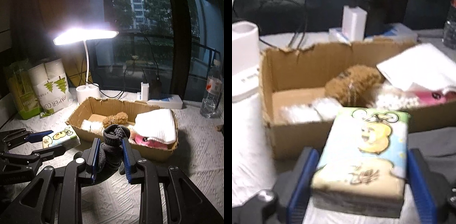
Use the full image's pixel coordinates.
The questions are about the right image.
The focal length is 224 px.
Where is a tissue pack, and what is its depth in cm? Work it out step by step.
Pixel: (365, 155)
Endpoints: (320, 155), (407, 166)
Size in the image = sqrt((407 - 320)^2 + (166 - 155)^2) = 88 px
True size: about 4.4 cm
Depth = focal length * true size / size in the image = 224 * 4.4 / 88 = 11.2 cm
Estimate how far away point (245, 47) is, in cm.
29.2
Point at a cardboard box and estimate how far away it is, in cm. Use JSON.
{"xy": [289, 133], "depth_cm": 18.2}
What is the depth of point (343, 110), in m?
0.142
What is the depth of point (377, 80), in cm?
27.3
